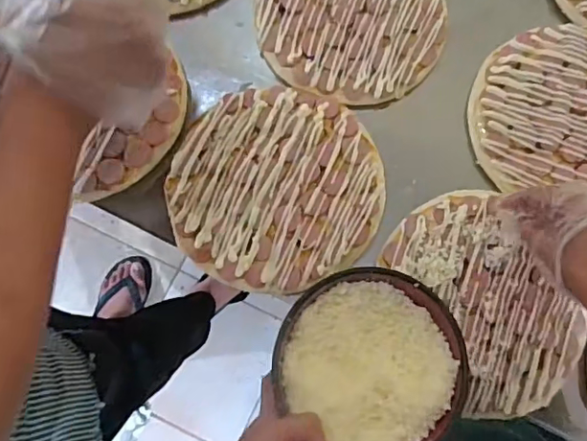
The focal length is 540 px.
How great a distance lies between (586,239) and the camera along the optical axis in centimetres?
36.8

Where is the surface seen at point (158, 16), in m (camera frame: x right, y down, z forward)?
(-0.092, -0.142, 0.384)

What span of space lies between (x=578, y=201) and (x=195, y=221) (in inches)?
14.47

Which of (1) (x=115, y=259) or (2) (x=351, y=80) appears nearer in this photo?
(2) (x=351, y=80)

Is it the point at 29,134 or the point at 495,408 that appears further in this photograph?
the point at 495,408

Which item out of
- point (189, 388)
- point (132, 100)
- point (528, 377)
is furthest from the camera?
point (189, 388)

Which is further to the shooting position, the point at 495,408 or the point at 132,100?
the point at 495,408

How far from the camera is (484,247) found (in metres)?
0.497

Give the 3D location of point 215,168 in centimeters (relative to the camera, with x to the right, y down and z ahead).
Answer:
(-7.1, -5.1, 53.0)

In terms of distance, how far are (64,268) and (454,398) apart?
1154mm

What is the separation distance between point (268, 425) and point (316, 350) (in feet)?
0.263

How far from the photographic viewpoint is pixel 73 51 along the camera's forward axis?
1.178 feet

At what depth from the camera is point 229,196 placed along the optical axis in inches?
20.68

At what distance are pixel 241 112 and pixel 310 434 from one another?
0.999ft

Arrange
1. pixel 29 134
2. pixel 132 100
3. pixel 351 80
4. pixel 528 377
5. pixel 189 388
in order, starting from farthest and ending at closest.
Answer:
pixel 189 388, pixel 351 80, pixel 528 377, pixel 132 100, pixel 29 134

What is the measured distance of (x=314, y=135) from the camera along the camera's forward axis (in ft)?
1.747

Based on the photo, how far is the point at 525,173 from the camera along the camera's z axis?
508mm

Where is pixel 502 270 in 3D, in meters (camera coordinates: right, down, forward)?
(0.198, 0.047, 0.494)

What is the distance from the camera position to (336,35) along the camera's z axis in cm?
54.8

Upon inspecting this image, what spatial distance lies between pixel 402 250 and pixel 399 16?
242 millimetres

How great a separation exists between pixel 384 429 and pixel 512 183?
258mm

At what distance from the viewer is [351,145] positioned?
1.731ft

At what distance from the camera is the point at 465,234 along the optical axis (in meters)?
0.500
